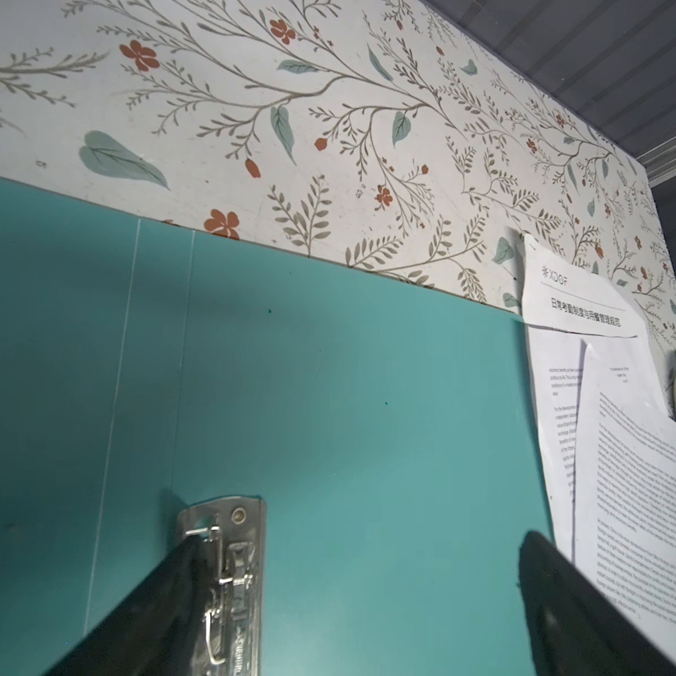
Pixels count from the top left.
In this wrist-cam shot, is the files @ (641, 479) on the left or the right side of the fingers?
right

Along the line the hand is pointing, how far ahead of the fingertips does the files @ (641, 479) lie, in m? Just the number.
0.184

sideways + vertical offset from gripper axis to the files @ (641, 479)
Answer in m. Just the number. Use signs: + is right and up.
0.250, -0.167

